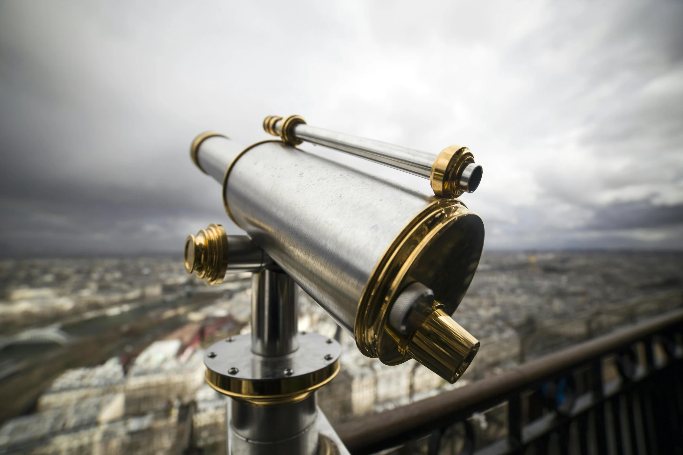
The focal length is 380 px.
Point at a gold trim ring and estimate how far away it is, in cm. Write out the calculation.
Pixel: (231, 169)
Opposite edges: (223, 206), (261, 140)
Size in the image = sqrt((261 - 223)**2 + (206 - 140)**2) = 76 px
Physical size ~ 15.6 cm
Depth = focal length * physical size / size in the image = 380 * 15.6 / 76 = 78.0 cm
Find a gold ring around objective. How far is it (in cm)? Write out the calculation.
Pixel: (396, 278)
Opposite edges: (362, 351), (440, 198)
Size in the image = sqrt((440 - 362)**2 + (351 - 198)**2) = 172 px
Physical size ~ 18.5 cm
Depth = focal length * physical size / size in the image = 380 * 18.5 / 172 = 40.9 cm
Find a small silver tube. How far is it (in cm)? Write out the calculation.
Pixel: (367, 149)
Opposite edges: (274, 124), (432, 165)
Size in the image = sqrt((432 - 274)**2 + (165 - 124)**2) = 163 px
Physical size ~ 25.4 cm
Depth = focal length * physical size / size in the image = 380 * 25.4 / 163 = 59.2 cm
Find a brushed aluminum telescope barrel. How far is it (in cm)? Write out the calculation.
Pixel: (356, 245)
Opposite edges: (201, 135), (477, 342)
Size in the image = sqrt((477 - 201)**2 + (342 - 135)**2) = 345 px
Physical size ~ 42.2 cm
Depth = focal length * physical size / size in the image = 380 * 42.2 / 345 = 46.5 cm
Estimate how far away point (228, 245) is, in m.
0.66
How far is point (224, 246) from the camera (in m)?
0.65
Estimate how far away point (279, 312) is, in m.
0.68
